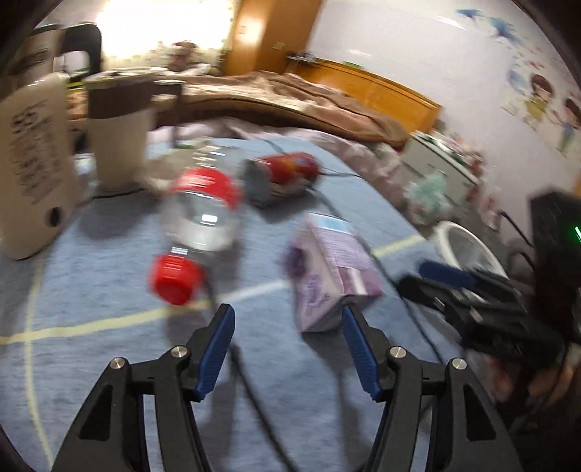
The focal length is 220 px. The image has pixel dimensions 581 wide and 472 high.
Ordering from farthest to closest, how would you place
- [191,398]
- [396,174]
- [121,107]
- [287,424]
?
[396,174] > [121,107] > [287,424] > [191,398]

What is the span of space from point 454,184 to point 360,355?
3.543 feet

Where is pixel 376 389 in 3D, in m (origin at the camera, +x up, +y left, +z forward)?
(-0.049, -0.031, 0.062)

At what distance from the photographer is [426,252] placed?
264mm

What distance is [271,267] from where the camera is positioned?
0.595 feet

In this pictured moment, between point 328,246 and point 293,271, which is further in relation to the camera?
point 293,271

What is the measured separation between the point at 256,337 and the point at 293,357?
0.091 ft

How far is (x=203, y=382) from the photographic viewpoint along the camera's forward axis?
64mm

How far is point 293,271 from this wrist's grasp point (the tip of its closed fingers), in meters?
0.057

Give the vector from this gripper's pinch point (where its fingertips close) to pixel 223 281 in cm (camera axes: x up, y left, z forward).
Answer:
(1.1, 4.7, 3.0)

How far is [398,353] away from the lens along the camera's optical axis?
0.234 ft

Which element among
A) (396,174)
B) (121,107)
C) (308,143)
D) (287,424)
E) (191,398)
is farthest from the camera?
(396,174)

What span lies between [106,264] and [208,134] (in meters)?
0.404

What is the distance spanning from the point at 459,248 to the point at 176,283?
524 mm

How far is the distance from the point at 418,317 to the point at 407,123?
4.738 feet

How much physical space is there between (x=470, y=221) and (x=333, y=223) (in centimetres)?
76.1

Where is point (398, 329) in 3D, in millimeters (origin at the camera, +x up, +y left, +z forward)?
(-70, -98, 171)

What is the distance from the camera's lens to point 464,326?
0.086 meters

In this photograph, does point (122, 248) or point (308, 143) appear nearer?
point (122, 248)

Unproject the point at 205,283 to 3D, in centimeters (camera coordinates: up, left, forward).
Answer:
(-2.4, 6.0, 15.5)

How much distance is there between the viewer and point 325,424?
4.21 inches

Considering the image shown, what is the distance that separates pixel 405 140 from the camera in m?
1.033

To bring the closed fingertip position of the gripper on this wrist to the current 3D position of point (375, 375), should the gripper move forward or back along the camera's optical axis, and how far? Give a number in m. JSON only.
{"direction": "back", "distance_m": 0.064}

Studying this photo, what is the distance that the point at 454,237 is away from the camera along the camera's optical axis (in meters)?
0.377

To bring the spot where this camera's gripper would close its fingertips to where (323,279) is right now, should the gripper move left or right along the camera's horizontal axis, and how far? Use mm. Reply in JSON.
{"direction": "right", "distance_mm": 22}

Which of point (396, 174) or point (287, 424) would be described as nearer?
point (287, 424)

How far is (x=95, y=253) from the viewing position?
0.138 m
